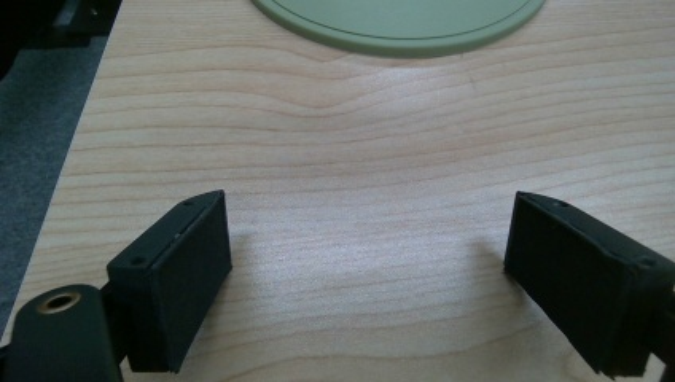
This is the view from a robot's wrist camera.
* **deeper object, the spot at (x=585, y=187) vs the spot at (x=537, y=250):** The spot at (x=585, y=187).
* **the spot at (x=284, y=113) observed depth:** 0.127 meters.
* **the spot at (x=537, y=250) → the spot at (x=290, y=199) length:** 0.070 meters.
* **more remote of the spot at (x=69, y=237) and the spot at (x=594, y=112):** The spot at (x=594, y=112).
* **measured distance the spot at (x=284, y=113) to the spot at (x=77, y=161):** 0.073 meters.
* **the spot at (x=585, y=187) / the spot at (x=69, y=237) distance:** 0.164 meters.
* **range to the spot at (x=77, y=161):** 0.117 meters.
